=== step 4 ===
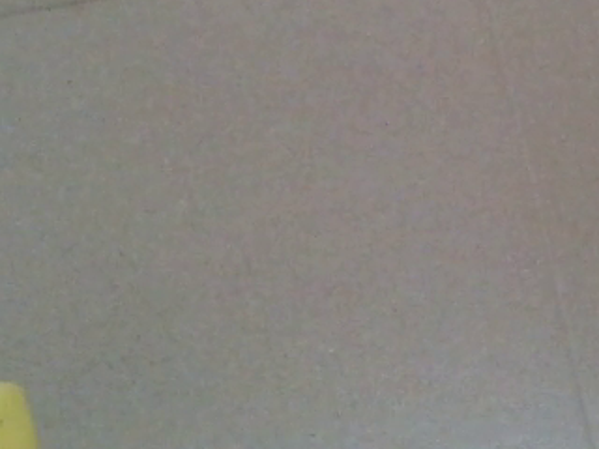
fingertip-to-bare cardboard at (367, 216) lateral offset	Left 0.007 meters
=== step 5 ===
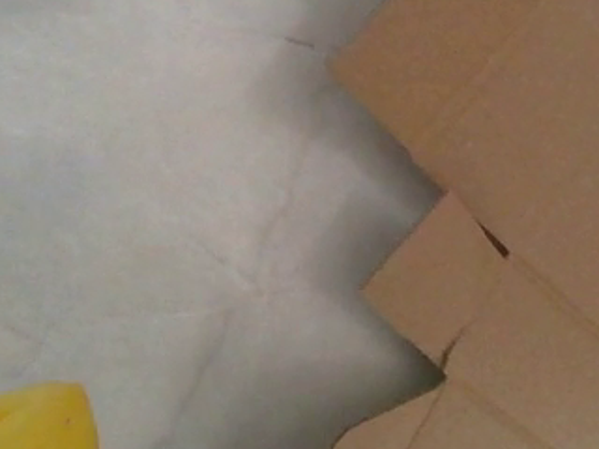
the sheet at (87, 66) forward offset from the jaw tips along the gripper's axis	0.102 meters
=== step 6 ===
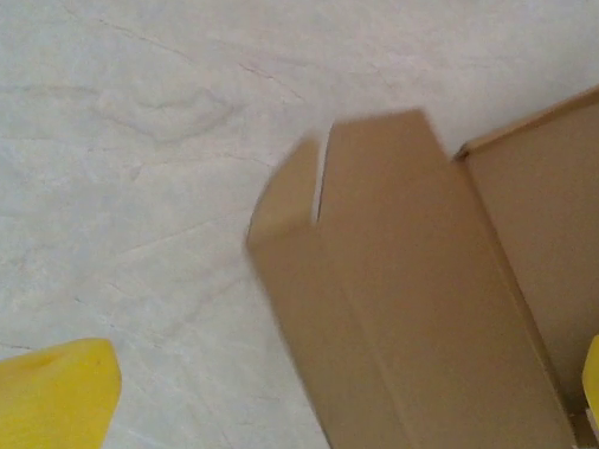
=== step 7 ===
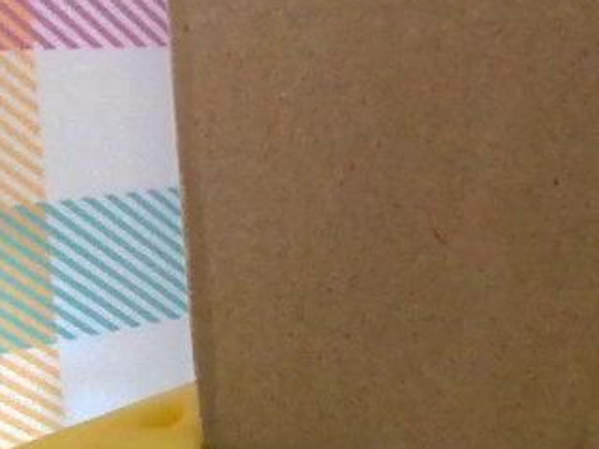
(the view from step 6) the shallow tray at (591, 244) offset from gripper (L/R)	Right 0.173 meters
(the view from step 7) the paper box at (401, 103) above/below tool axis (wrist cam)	Up 0.046 meters
